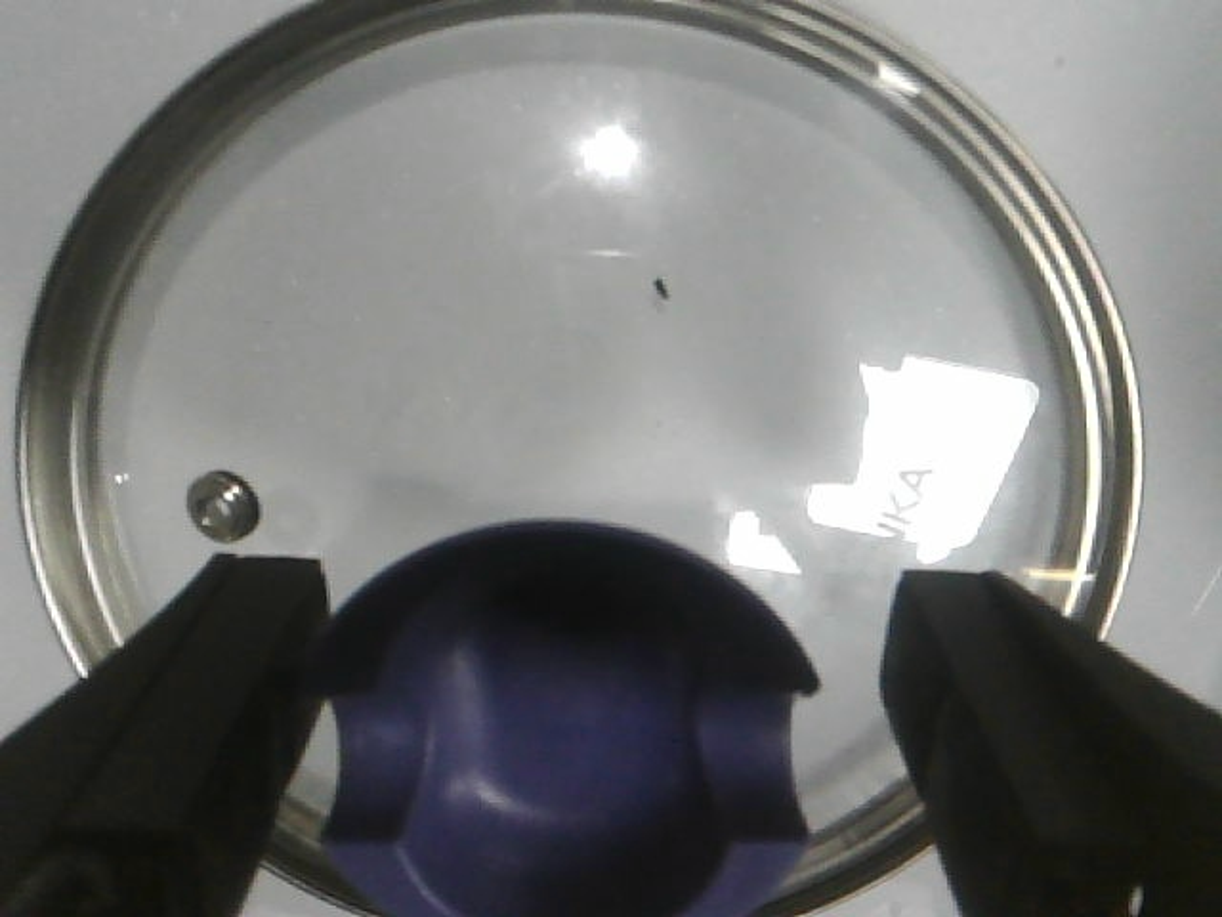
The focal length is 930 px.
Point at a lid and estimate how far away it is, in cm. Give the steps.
Location: (697, 276)
Edges: (85, 210), (1123, 569)
Span in the image = sqrt((1123 - 85)**2 + (569 - 210)**2) = 1098 px
Real span ~ 16.8 cm
Distance = focal length * real span / span in the image = 930 * 16.8 / 1098 = 14.2 cm
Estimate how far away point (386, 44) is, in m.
0.129
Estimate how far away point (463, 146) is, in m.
0.135
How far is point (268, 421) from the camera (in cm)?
15.0
